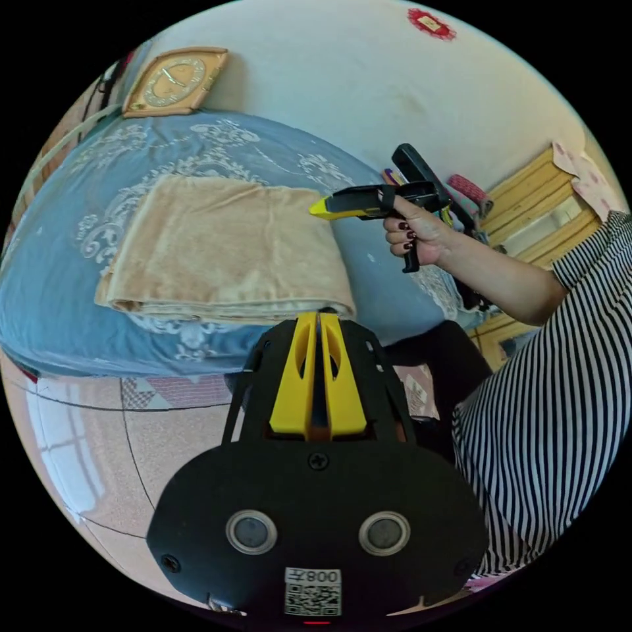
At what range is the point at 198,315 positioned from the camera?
23.9cm

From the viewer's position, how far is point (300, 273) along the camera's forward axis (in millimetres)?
312

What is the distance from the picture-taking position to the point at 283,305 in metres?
0.28

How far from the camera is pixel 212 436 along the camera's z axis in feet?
2.70

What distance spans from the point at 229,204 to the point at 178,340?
0.981 ft

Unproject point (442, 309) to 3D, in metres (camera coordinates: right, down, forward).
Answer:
(0.576, -0.066, 0.756)

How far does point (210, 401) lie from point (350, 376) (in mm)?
1096

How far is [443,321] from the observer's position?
772mm

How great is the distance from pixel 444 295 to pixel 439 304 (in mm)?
132

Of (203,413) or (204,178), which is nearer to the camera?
(204,178)

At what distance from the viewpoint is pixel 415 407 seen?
62.33 inches

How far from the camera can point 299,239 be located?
13.80 inches

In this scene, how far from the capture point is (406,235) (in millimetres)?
224

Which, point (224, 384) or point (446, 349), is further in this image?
point (224, 384)

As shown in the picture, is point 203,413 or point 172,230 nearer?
point 172,230

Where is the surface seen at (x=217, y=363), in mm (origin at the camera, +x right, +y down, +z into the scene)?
(-208, 82, 339)

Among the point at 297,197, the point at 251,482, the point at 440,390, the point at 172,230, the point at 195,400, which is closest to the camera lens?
the point at 251,482

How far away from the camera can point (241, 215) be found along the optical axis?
0.34 metres

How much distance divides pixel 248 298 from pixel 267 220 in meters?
0.21

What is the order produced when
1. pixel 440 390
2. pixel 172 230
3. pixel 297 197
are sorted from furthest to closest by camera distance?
1. pixel 440 390
2. pixel 297 197
3. pixel 172 230

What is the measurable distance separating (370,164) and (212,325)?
64.52 inches

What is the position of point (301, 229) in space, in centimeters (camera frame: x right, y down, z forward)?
(-4.0, -20.0, 36.6)

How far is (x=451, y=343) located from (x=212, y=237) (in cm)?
88.5
